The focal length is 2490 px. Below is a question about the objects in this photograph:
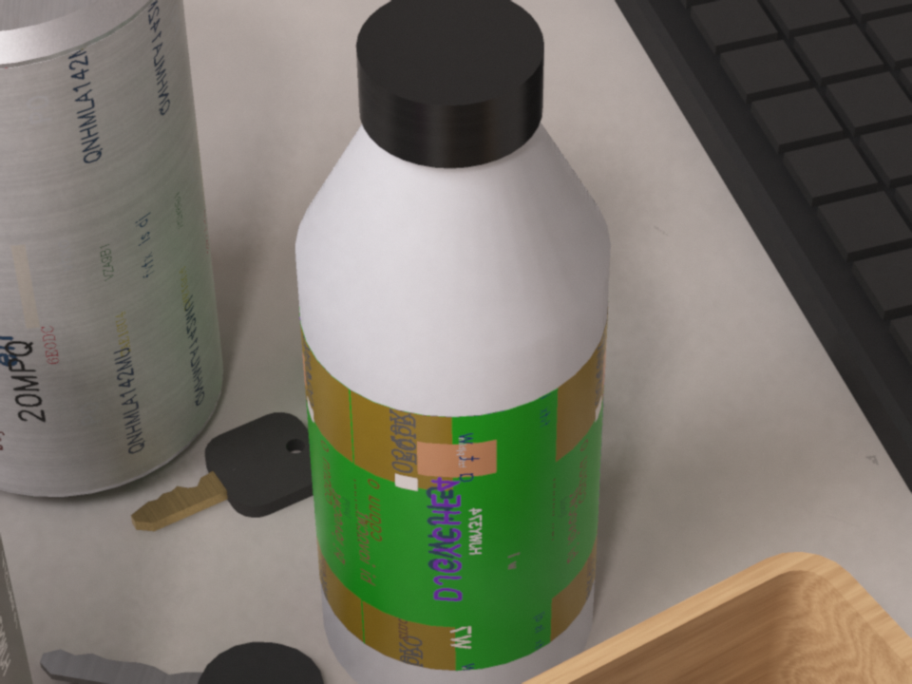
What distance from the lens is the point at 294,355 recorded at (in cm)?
54.7

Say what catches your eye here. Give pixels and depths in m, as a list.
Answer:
- key [242,474]: 0.518 m

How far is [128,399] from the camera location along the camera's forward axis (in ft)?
1.64

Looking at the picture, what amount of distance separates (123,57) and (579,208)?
9.0 cm

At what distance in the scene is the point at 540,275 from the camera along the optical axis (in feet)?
1.34

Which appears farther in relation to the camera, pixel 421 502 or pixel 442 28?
pixel 421 502

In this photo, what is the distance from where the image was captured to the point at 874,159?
56.6 cm

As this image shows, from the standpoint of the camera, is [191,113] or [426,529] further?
[191,113]

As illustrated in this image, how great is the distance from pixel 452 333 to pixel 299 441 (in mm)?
125

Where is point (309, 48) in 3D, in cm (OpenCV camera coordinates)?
(-3.7, -7.3, 62.2)

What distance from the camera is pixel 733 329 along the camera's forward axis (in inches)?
21.70

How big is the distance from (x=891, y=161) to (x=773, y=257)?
0.115 ft

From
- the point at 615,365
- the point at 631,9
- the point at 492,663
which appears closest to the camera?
the point at 492,663

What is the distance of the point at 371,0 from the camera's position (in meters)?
0.64

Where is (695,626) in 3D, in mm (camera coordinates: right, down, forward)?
(39, 47, 407)

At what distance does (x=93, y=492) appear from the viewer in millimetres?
514

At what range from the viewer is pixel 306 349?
0.43 m

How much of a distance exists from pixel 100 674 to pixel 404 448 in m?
0.10
